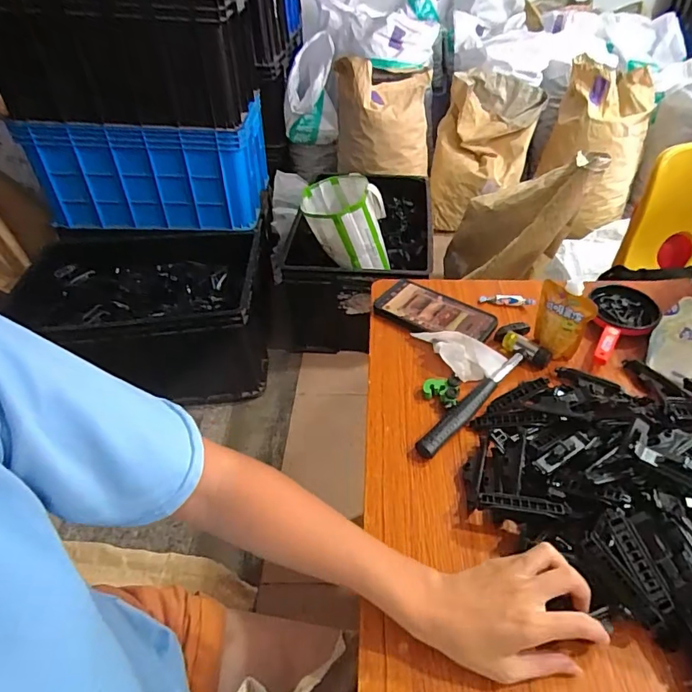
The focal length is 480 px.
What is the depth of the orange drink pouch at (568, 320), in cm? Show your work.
Endpoints: (584, 295), (551, 359)
Actual size ≈ 8.9 cm
Apparent size = √((584 - 551)² + (359 - 295)²) = 72 px
Depth = focal length × actual size / apparent size = 480 × 8.9 / 72 = 59.3 cm
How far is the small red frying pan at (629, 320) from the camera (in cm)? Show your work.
Endpoints: (603, 285), (603, 364)
Actual size ≈ 10.4 cm
Apparent size = 364 - 285 = 79 px
Depth = focal length × actual size / apparent size = 480 × 10.4 / 79 = 63.2 cm
